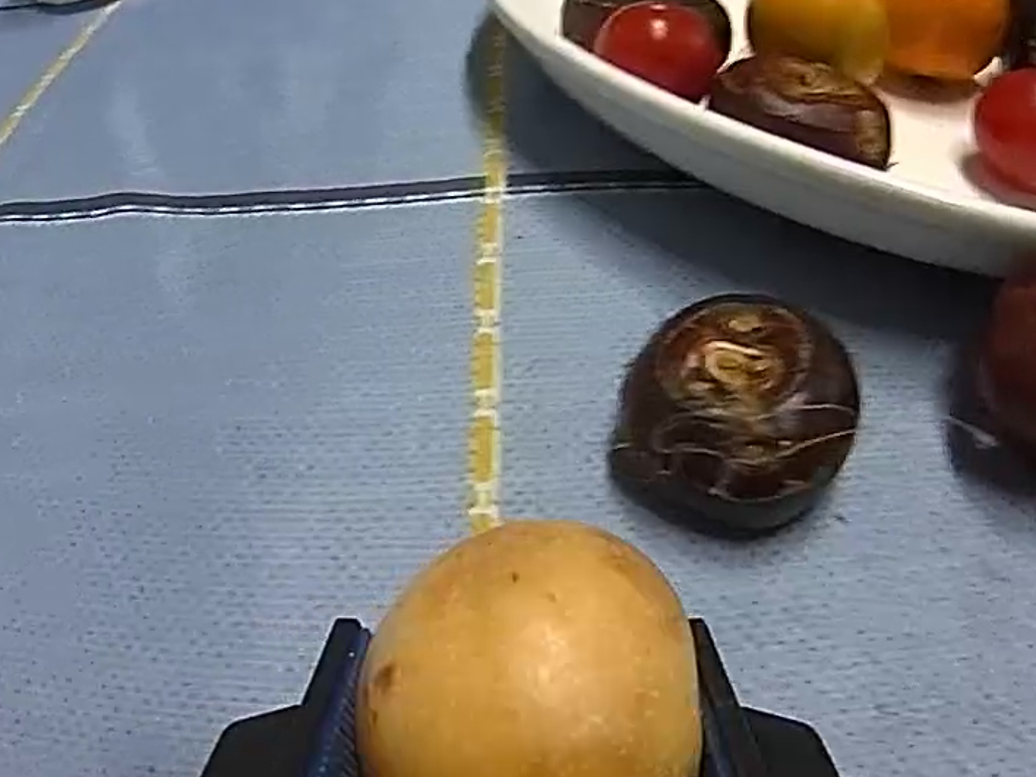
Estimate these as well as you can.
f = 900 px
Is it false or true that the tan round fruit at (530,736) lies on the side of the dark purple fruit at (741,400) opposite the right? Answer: true
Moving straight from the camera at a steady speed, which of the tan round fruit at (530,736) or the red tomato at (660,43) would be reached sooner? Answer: the tan round fruit
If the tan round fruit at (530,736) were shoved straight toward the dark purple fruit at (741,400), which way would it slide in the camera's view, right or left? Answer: right
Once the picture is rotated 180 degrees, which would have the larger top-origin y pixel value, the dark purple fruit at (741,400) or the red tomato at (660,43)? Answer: the red tomato
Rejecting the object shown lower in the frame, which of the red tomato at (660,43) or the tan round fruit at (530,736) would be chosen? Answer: the red tomato
